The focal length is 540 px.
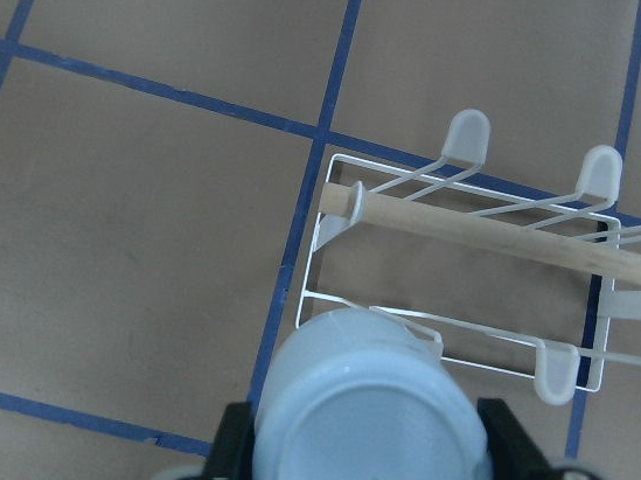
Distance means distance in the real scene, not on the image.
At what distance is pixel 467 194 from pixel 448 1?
157 mm

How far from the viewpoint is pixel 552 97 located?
0.430m

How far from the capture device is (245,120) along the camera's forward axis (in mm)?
404

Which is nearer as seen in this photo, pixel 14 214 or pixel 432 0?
pixel 14 214

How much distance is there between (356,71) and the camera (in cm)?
41.7

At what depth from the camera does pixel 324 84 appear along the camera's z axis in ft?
1.355

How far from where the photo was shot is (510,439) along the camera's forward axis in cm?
12.8

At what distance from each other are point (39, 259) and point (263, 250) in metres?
0.155

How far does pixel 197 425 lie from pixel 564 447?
0.267 m

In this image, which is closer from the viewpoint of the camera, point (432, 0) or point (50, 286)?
point (50, 286)

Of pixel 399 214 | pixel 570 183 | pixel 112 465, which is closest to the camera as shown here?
pixel 399 214

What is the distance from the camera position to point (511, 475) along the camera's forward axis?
0.403 ft

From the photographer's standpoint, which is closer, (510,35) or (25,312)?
(25,312)

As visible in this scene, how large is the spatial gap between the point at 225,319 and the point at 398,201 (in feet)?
0.654

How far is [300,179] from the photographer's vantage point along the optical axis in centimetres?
40.3

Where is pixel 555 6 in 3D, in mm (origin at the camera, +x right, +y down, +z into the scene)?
(192, -191, 440)

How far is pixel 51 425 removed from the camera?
369 mm

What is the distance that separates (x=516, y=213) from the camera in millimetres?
418

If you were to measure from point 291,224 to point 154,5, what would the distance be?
196 millimetres

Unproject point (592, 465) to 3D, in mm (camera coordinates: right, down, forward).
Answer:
(201, 167, 402)

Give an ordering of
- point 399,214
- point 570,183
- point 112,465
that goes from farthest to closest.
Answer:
point 570,183
point 112,465
point 399,214

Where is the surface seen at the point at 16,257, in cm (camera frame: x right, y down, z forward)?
(-21.1, 1.2, 37.8)

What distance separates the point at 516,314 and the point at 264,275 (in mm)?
191
